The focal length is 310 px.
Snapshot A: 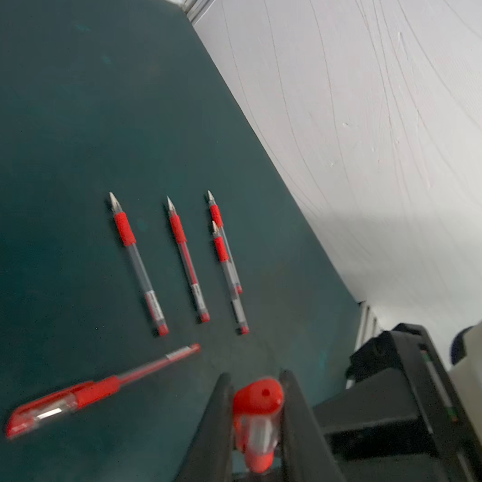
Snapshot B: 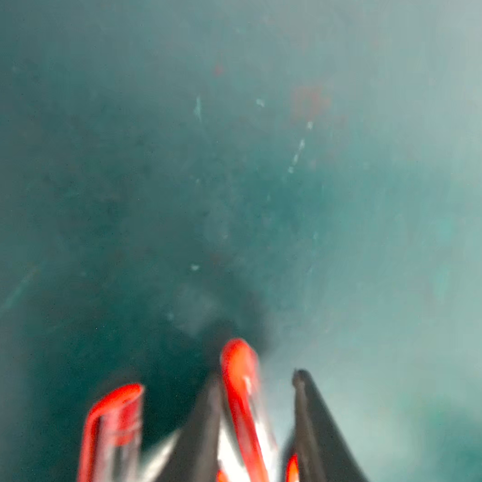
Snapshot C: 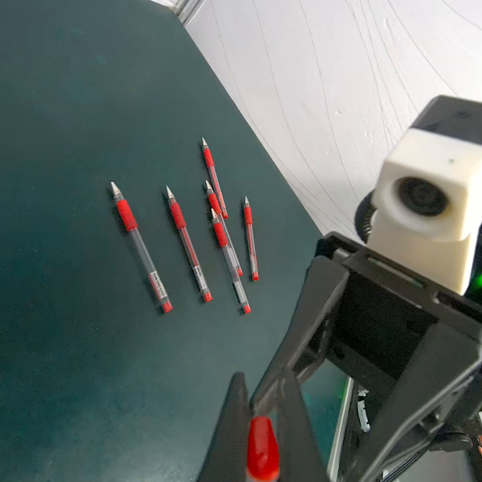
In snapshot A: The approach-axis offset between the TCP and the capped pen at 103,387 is 82 mm.
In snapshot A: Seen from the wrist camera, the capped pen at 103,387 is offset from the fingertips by 109 mm left.
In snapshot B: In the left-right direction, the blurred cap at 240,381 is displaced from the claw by 5 mm left.
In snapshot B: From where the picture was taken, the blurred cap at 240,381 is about 96 mm away.
